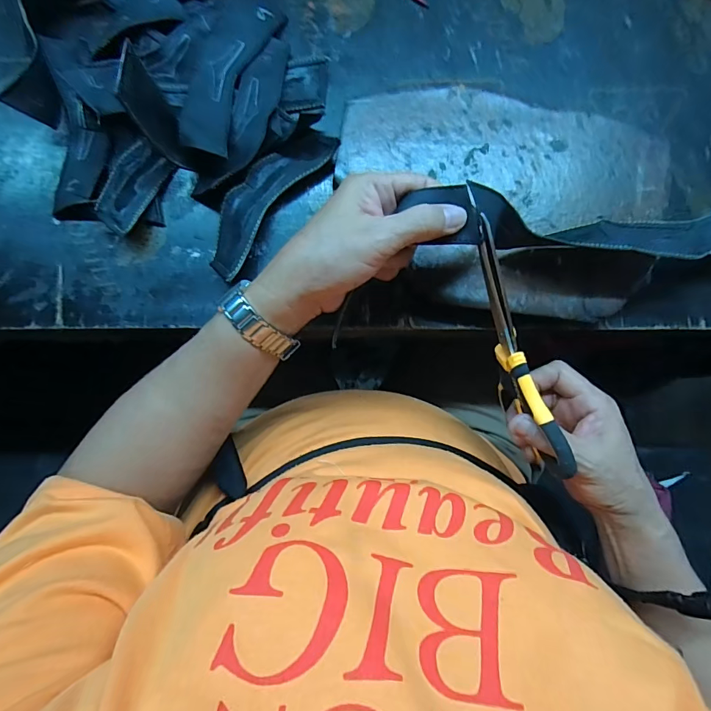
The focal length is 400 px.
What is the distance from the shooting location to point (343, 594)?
174mm

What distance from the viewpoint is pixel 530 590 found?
0.192m

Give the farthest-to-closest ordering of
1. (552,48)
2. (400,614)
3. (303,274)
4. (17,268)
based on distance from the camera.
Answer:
1. (552,48)
2. (17,268)
3. (303,274)
4. (400,614)

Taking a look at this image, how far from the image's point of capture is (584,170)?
0.331m

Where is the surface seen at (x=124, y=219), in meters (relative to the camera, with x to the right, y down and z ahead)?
(-0.174, -0.103, 0.304)

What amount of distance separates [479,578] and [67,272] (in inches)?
13.92

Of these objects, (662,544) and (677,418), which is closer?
(662,544)

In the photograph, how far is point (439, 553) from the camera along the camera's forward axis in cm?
20.6

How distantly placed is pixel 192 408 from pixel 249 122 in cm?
21.7

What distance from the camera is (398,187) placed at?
0.252 meters

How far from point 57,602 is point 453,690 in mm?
178

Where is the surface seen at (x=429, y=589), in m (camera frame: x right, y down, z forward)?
(0.035, 0.109, 0.189)

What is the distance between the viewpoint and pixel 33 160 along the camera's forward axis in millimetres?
315

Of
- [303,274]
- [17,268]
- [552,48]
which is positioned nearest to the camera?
[303,274]

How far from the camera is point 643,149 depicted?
342 mm

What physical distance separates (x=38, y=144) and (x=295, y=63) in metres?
0.211

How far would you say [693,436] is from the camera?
3.790 ft

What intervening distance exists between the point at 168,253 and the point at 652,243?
36.5 cm

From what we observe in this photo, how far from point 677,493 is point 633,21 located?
0.593 m

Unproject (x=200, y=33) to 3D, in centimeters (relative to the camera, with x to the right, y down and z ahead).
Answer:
(-11.9, -24.7, 31.0)

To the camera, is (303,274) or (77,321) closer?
(303,274)

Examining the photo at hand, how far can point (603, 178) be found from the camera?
0.332 m

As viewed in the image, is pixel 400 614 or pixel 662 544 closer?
pixel 400 614
